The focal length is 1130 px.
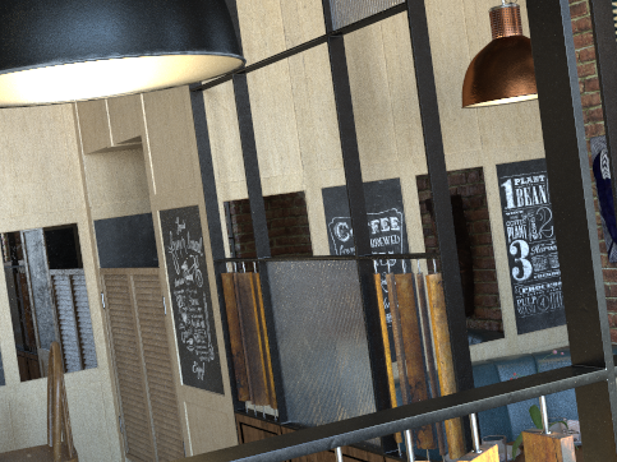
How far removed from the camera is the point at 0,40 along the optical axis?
1608mm

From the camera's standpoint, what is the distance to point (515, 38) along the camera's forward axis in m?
3.78

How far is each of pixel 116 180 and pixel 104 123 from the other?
1.80ft

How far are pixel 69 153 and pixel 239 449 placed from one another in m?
5.07

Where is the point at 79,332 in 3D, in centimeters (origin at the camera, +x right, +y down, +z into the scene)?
(-119, 53, 584)

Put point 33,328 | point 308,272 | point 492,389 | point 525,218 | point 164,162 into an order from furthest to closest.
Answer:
point 33,328
point 525,218
point 164,162
point 308,272
point 492,389

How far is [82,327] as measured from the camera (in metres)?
5.85

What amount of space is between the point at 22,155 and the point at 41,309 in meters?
0.80

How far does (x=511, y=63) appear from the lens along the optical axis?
3706 mm

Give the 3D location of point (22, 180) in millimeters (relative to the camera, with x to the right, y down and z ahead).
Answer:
(-1465, -258, 5736)

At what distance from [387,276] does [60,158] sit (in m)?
3.07

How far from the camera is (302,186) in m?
4.56

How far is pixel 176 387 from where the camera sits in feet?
16.3

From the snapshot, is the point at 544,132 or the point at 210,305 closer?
the point at 544,132

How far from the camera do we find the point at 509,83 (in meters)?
3.69

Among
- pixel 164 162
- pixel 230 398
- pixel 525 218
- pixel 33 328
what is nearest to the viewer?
pixel 230 398

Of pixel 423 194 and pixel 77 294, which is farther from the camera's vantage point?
pixel 77 294

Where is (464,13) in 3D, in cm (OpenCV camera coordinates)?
(68, -95, 494)

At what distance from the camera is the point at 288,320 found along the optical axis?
12.8ft

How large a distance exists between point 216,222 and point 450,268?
1.61 meters

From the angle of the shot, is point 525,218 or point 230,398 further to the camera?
point 525,218

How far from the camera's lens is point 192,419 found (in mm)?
4867

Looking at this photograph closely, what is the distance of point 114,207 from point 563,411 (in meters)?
2.54
